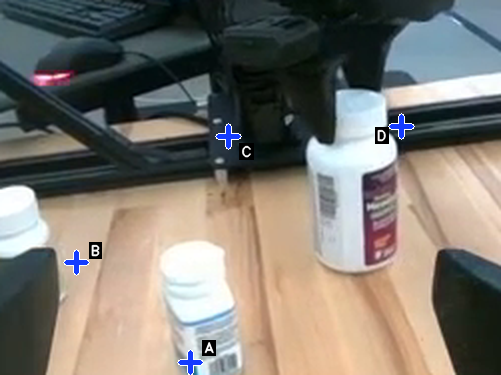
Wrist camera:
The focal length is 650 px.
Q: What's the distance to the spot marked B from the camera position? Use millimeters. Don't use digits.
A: Five hundred fifty-nine millimetres
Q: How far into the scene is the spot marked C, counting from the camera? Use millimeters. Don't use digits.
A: Six hundred ninety-six millimetres
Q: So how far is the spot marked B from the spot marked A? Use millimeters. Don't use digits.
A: One hundred ninety-seven millimetres
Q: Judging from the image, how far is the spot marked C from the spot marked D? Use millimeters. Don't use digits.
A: One hundred ninety millimetres
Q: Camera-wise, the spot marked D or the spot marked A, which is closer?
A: The spot marked A
